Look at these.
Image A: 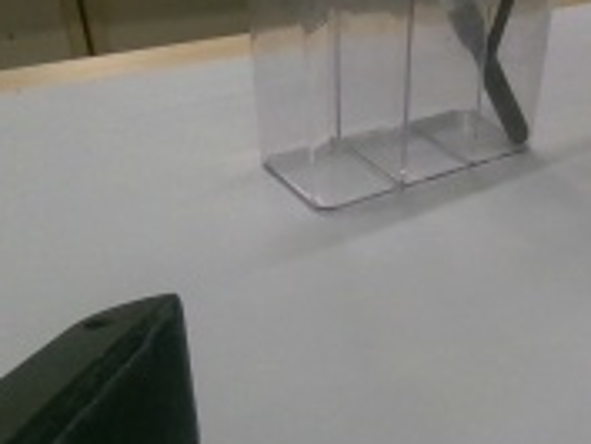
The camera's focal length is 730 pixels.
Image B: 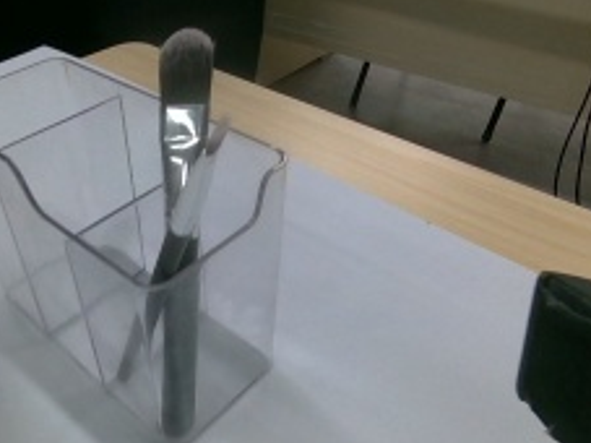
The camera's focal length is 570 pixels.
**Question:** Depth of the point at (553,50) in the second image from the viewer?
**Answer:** About 1.295m

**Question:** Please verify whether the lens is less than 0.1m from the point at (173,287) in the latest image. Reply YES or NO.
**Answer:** NO

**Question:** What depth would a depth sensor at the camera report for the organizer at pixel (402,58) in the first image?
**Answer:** About 0.294m

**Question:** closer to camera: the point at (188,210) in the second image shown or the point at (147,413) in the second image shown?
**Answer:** The point at (188,210) in the second image shown

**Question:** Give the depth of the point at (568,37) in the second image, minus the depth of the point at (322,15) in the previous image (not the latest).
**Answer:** 0.995m

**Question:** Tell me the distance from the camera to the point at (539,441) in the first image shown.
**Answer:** About 0.201m

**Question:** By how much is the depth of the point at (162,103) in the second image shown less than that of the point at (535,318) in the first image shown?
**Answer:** 0.059m

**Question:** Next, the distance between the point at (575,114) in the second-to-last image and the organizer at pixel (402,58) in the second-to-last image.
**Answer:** About 0.153m

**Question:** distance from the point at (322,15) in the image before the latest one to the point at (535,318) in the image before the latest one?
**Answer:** About 0.135m

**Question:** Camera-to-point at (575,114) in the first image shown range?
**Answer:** About 0.395m

